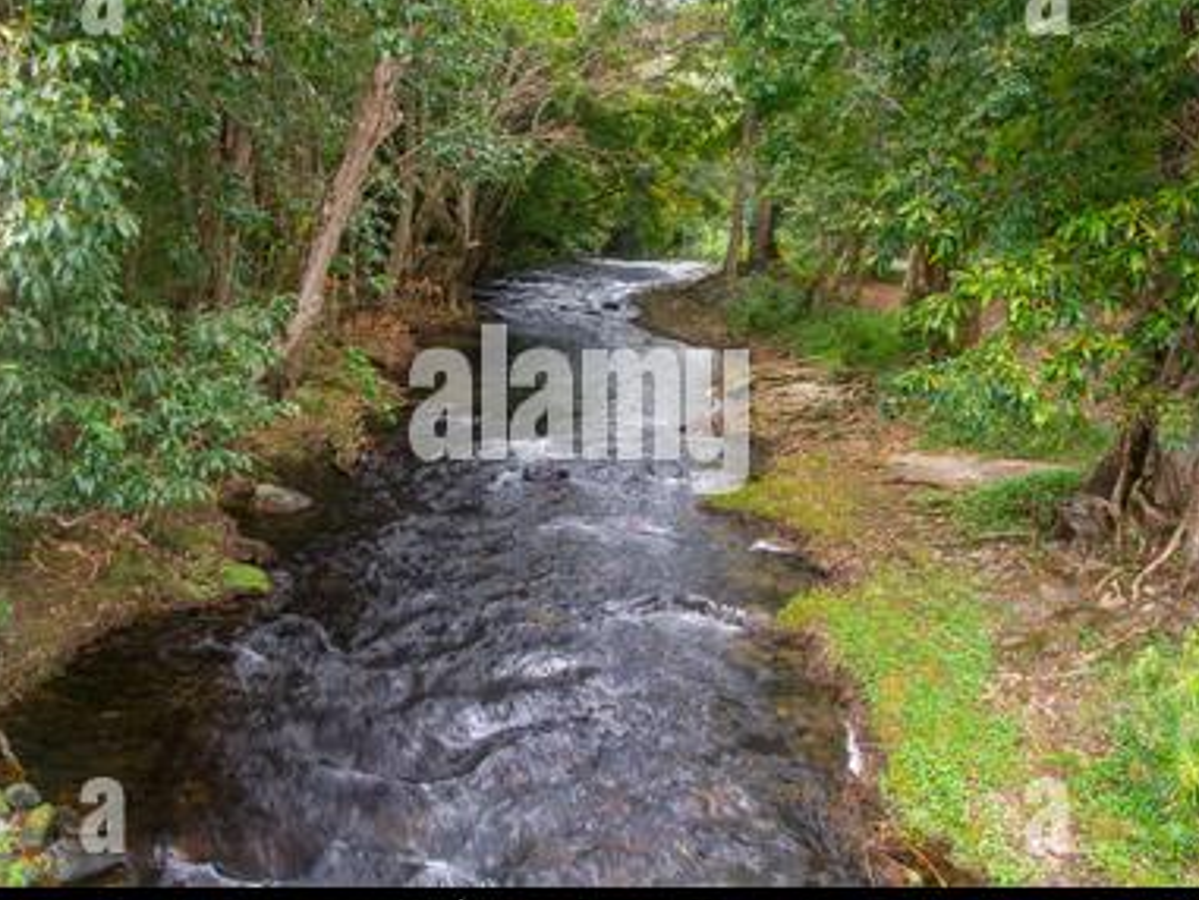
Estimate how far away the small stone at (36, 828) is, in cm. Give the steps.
Edges: (39, 804), (39, 849)
Physical span ≈ 27.6 cm
Apparent span = 849 - 804 = 45 px
Focal length ≈ 980 px
Distance = focal length * physical span / apparent span = 980 * 27.6 / 45 = 601.1 cm
